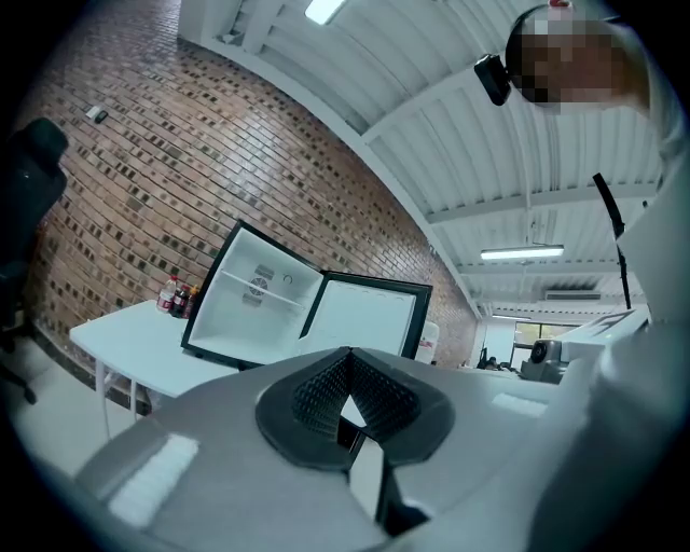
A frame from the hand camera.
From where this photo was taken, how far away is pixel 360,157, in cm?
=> 137 centimeters
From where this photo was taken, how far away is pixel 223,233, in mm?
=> 742 millimeters
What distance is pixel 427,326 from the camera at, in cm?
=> 147 centimeters
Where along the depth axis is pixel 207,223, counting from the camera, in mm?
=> 686 millimeters
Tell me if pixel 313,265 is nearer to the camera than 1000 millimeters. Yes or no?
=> yes
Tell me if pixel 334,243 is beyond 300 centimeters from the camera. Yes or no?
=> no
